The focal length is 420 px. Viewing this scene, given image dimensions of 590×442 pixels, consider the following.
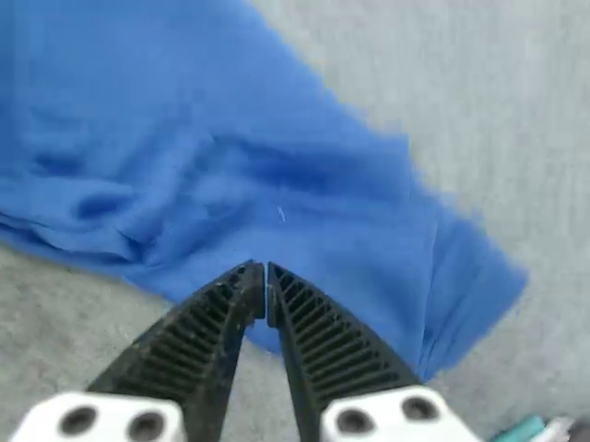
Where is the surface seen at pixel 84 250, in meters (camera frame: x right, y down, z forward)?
(-0.084, 0.013, 0.171)

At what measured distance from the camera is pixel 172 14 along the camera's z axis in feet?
0.589

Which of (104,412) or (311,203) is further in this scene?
(311,203)

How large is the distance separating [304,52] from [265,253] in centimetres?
9.3

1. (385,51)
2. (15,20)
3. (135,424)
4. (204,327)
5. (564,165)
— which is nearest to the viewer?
(135,424)

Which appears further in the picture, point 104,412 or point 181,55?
point 181,55

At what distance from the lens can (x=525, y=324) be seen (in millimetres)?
226

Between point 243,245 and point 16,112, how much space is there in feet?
0.354

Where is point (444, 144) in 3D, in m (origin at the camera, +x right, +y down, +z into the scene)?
(0.076, -0.036, 0.207)

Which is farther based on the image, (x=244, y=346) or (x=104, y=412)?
(x=244, y=346)

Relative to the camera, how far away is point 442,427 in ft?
0.240

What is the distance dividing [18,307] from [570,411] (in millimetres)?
292

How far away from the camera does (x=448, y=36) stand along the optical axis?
0.202m

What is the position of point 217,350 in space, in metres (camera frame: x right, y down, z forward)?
(-0.016, 0.030, 0.095)

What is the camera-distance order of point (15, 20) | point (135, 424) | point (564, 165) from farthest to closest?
point (564, 165)
point (15, 20)
point (135, 424)

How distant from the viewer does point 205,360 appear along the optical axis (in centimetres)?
9.2

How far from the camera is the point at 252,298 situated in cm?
12.3

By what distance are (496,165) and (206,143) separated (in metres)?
0.144

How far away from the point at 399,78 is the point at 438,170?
0.049m

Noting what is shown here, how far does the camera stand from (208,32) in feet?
0.600

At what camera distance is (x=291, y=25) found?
18.9 cm

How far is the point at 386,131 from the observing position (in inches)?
7.92

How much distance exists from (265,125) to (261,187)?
2.8cm
